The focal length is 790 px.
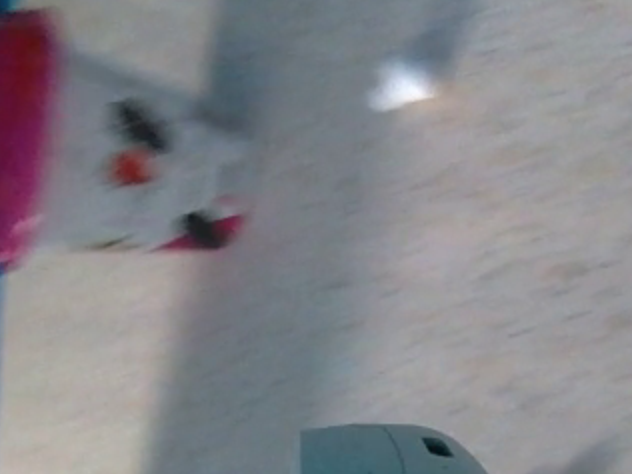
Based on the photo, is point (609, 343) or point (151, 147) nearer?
point (609, 343)

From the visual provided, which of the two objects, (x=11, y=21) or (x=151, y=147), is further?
(x=151, y=147)

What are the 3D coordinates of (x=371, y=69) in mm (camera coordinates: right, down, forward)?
(21, -61, 299)

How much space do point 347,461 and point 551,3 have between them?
186 millimetres

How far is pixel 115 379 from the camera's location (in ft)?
1.50

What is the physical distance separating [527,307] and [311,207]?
119 mm

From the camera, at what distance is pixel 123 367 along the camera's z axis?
45.0cm

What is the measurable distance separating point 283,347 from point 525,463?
132 millimetres

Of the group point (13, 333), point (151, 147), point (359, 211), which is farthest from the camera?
point (13, 333)

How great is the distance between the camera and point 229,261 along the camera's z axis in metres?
0.37

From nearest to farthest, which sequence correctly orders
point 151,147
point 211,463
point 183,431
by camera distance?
point 151,147
point 211,463
point 183,431

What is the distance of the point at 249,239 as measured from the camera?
1.162 feet

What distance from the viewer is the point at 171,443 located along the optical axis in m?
0.39

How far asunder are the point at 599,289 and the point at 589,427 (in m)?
0.04

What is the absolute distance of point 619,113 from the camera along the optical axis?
8.14 inches

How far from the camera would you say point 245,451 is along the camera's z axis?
0.34 meters

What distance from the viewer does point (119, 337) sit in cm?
46.0

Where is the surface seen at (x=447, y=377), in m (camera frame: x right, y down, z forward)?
(0.042, 0.044, 0.244)

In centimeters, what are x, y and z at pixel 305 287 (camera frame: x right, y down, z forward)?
(-0.4, 2.0, 31.5)

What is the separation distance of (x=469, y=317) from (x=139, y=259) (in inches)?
9.99

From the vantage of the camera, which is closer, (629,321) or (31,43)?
(629,321)

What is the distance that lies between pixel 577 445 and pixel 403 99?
0.13 m

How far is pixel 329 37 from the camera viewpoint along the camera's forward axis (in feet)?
1.06
